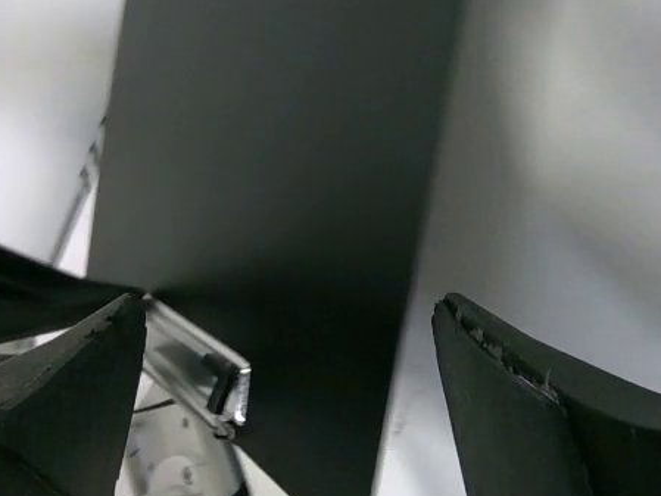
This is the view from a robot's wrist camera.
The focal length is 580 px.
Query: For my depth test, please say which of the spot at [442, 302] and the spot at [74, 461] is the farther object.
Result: spot at [442, 302]
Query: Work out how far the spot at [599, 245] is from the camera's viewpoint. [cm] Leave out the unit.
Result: 17.5
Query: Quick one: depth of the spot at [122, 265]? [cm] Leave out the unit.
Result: 26.0
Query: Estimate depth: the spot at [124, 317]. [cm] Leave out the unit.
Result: 12.6
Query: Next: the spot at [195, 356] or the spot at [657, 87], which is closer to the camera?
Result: spot at [657, 87]
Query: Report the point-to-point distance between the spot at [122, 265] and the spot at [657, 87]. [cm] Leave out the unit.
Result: 21.6
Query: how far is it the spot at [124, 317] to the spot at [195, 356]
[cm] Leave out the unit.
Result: 8.5
